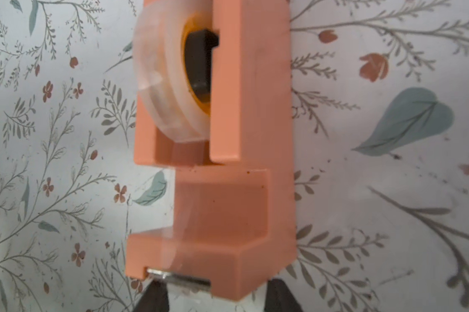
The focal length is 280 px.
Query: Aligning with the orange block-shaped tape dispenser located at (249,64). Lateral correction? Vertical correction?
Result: Move the gripper 0.4 inches right and 2.6 inches up.
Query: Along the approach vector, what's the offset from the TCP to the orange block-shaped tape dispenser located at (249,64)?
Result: 1.1 inches ahead.
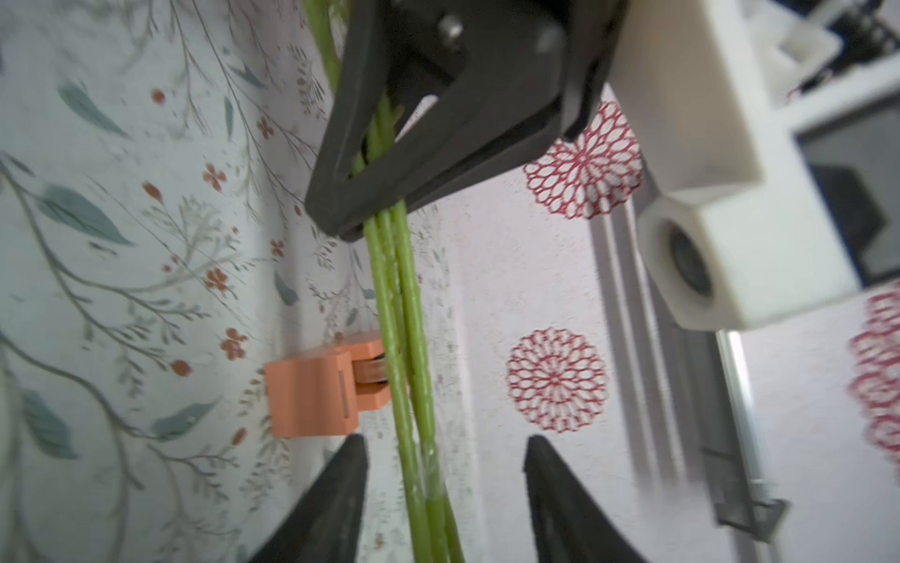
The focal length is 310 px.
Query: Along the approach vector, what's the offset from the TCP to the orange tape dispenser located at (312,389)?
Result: 3.0 inches ahead.
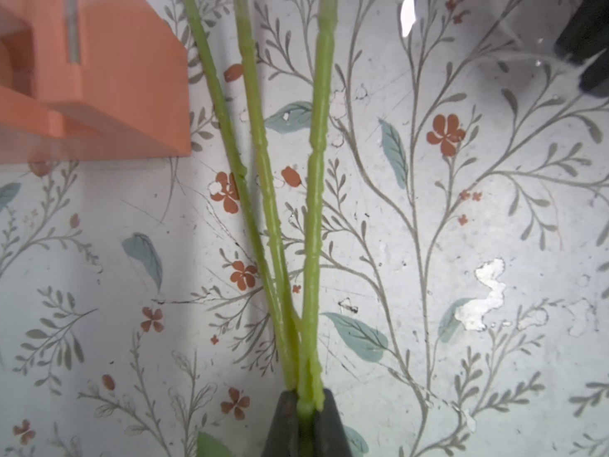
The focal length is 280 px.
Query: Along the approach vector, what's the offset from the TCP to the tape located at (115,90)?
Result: 1.4 inches ahead.
